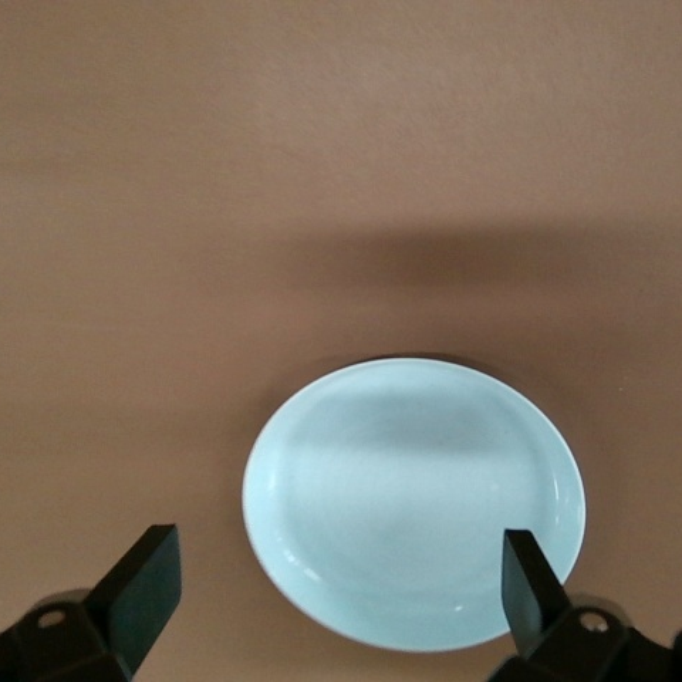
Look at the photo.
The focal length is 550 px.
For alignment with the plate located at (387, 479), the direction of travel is right.
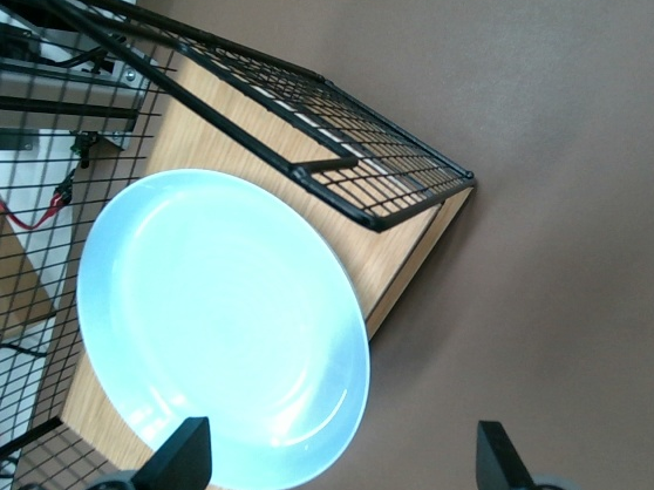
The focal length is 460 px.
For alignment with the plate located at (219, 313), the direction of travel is left.
